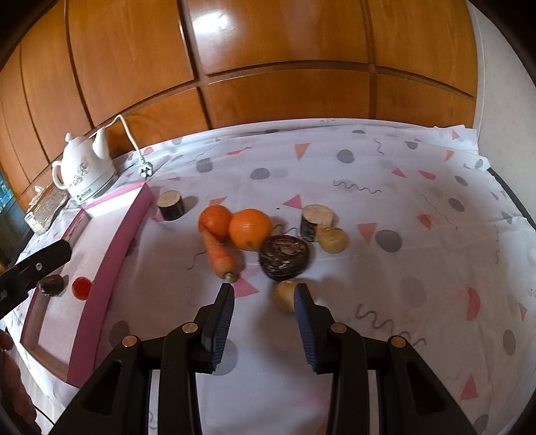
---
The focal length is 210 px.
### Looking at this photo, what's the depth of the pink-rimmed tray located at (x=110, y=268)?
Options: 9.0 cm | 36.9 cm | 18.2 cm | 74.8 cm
18.2 cm

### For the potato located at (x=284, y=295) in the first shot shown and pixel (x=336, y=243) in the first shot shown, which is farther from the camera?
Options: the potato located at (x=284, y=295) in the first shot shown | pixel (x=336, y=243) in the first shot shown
pixel (x=336, y=243) in the first shot shown

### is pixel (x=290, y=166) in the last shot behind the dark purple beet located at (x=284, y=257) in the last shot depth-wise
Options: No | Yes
Yes

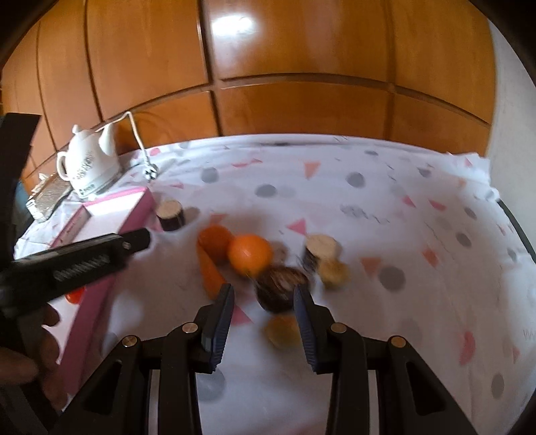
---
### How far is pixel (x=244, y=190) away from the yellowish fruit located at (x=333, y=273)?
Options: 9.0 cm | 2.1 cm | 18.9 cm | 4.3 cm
18.9 cm

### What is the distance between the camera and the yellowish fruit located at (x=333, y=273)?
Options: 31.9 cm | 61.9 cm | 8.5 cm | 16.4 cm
16.4 cm

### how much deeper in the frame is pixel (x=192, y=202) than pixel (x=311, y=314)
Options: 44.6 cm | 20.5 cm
20.5 cm

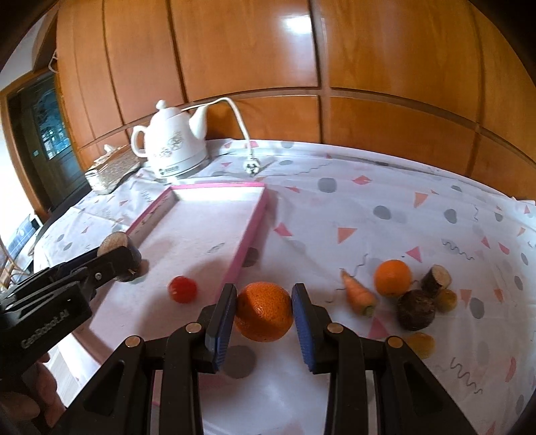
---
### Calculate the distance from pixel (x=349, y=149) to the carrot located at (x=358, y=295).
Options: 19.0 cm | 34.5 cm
34.5 cm

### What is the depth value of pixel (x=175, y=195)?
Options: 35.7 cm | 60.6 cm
35.7 cm

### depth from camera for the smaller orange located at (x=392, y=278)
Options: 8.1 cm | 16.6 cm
16.6 cm

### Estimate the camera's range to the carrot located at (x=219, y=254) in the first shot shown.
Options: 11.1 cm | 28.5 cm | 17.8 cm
17.8 cm

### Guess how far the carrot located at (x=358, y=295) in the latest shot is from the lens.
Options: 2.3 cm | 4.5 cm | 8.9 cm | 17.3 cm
17.3 cm

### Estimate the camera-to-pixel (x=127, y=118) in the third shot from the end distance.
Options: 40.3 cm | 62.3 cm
40.3 cm

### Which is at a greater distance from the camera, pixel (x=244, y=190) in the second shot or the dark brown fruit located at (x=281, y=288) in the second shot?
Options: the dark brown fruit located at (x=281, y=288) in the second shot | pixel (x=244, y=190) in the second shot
pixel (x=244, y=190) in the second shot

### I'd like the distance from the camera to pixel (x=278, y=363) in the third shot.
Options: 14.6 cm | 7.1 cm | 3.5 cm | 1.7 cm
14.6 cm

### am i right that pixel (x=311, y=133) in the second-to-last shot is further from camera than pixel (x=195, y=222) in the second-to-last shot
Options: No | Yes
Yes

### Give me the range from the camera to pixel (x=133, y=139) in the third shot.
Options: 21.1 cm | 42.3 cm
42.3 cm

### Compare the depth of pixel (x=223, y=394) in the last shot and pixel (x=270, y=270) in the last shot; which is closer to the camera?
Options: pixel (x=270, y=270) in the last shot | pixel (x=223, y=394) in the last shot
pixel (x=223, y=394) in the last shot

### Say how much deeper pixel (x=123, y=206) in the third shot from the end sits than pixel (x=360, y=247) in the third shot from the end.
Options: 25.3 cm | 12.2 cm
12.2 cm

